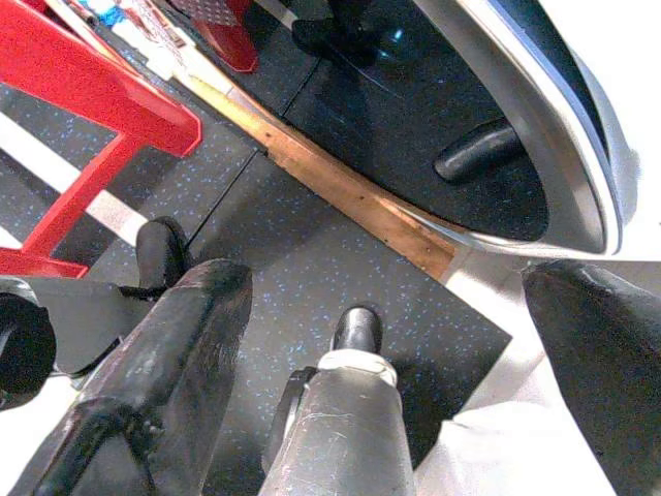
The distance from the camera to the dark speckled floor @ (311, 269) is 25 inches.
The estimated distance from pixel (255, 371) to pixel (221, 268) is 23 inches.
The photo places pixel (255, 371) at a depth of 25 inches.
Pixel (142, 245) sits 24 inches from the camera.
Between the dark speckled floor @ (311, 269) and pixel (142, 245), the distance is 10 inches.
